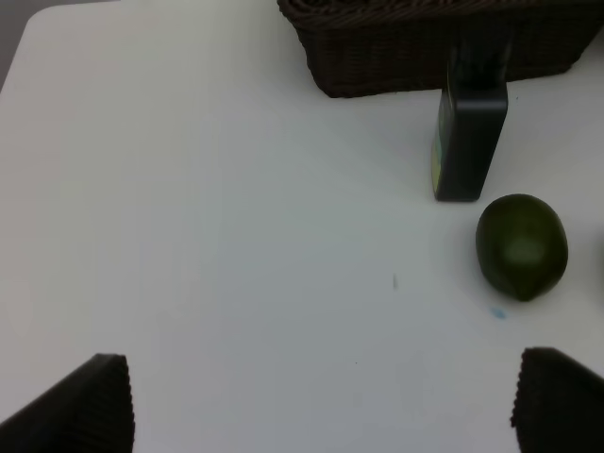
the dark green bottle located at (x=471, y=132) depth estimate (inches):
15.0
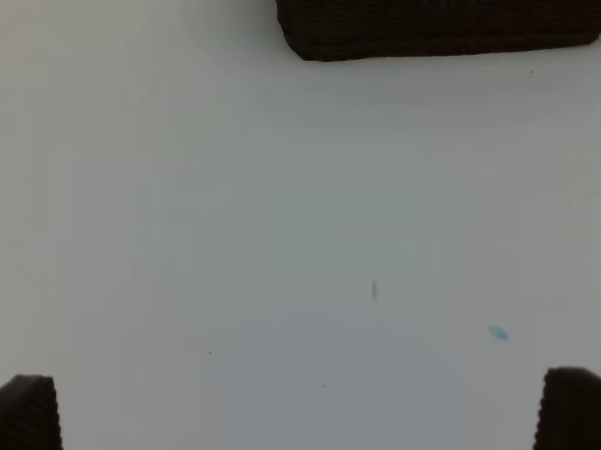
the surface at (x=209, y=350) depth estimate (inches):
16.0
